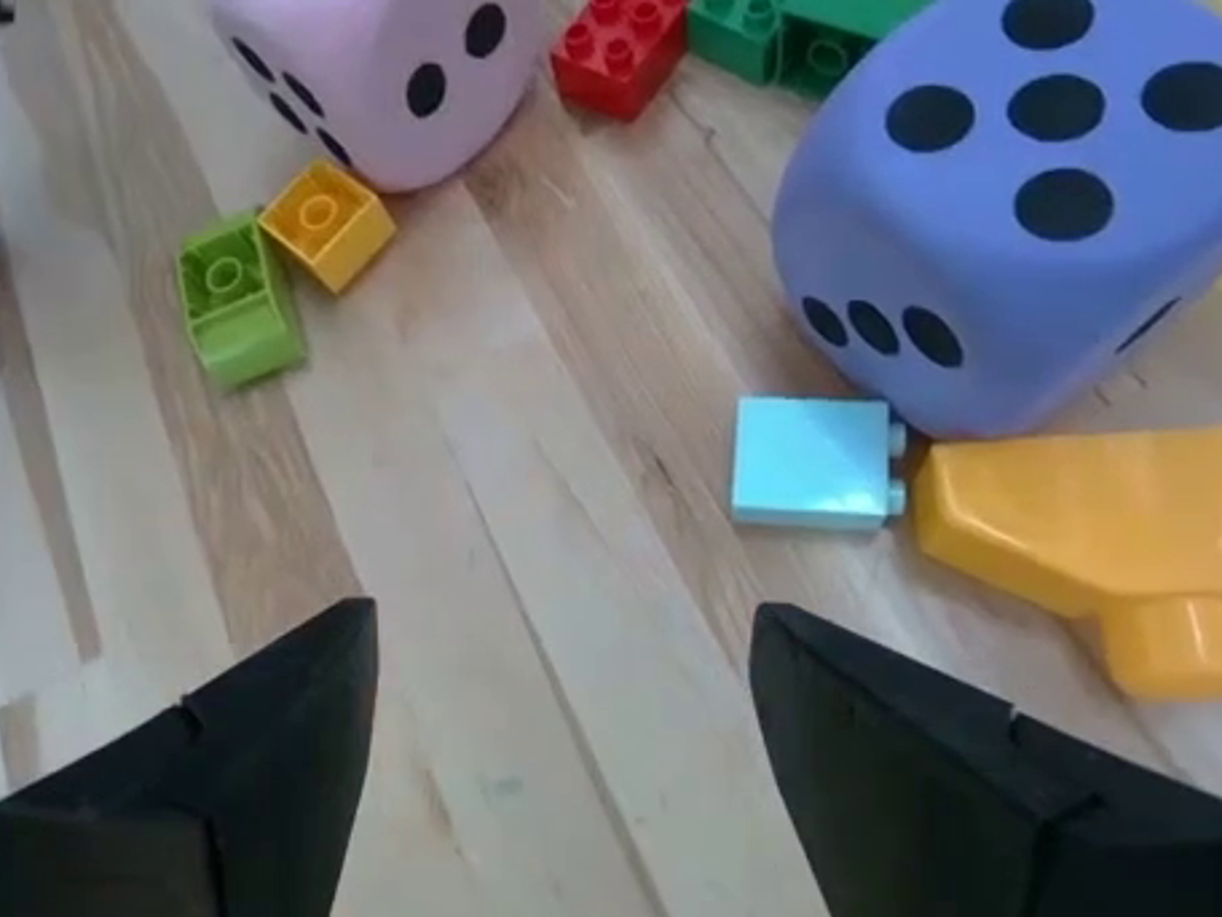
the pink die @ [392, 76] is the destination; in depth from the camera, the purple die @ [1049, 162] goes farther
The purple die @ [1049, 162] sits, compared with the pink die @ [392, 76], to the right in the photo.
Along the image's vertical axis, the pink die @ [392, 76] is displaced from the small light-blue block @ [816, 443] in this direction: up.
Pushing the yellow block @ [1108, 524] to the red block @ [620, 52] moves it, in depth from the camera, farther
